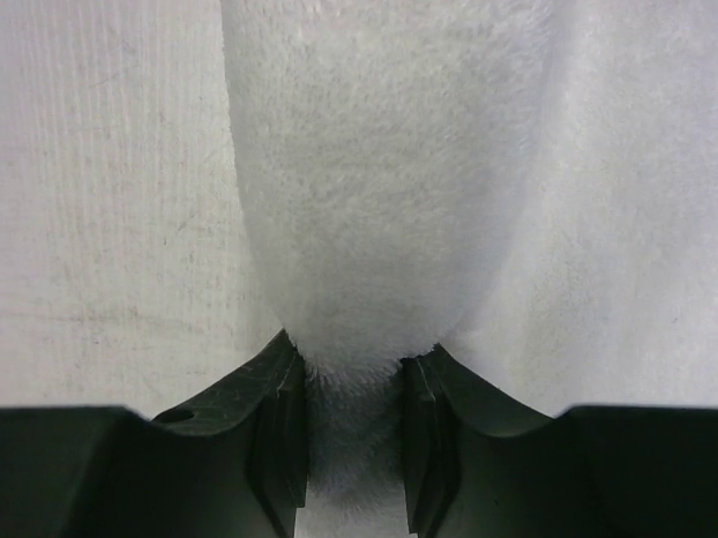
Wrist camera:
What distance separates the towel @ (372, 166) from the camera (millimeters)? 91
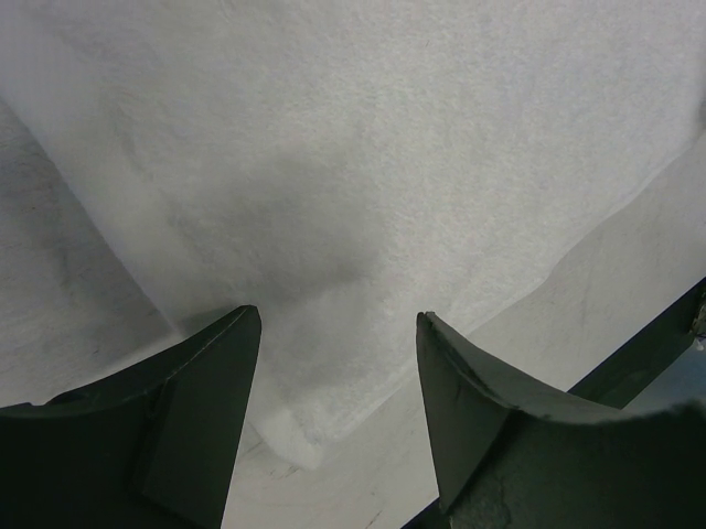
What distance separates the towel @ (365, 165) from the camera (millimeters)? 159
